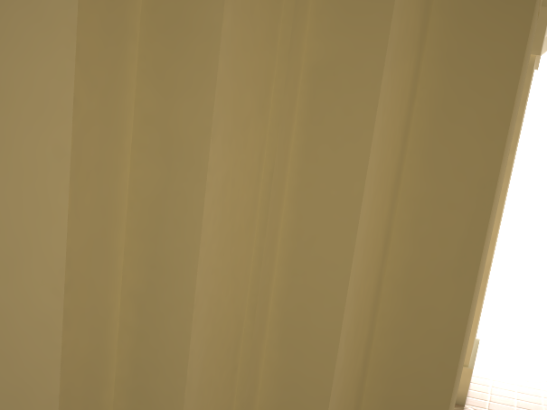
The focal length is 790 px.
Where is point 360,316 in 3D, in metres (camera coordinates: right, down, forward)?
(0.39, 0.49, 3.53)

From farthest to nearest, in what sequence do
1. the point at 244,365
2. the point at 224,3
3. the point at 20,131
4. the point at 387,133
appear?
the point at 387,133 → the point at 244,365 → the point at 224,3 → the point at 20,131

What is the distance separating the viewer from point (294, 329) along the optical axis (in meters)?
3.19

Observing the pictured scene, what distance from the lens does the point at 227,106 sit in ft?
8.30

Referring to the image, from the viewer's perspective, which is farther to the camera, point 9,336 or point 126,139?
point 126,139

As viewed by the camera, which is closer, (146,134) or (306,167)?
(146,134)

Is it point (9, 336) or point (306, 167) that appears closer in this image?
point (9, 336)

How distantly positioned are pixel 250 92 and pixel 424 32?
1415 millimetres

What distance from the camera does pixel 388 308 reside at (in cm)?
408

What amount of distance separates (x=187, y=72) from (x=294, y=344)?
125 centimetres

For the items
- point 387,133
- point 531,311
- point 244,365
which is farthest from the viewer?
point 531,311

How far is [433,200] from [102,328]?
2.06 m

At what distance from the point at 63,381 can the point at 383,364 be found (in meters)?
2.22

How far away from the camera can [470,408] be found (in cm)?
831

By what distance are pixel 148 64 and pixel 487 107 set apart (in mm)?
1975

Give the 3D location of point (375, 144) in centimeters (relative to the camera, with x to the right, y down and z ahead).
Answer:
(39, -22, 314)

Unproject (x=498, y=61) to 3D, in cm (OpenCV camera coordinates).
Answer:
(103, -64, 388)

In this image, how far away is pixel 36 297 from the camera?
2244mm

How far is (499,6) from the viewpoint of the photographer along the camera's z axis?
387 cm

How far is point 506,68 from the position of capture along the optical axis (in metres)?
3.87

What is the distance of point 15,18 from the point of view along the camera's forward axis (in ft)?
7.22

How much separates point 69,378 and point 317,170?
131 cm

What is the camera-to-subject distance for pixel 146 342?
254 cm
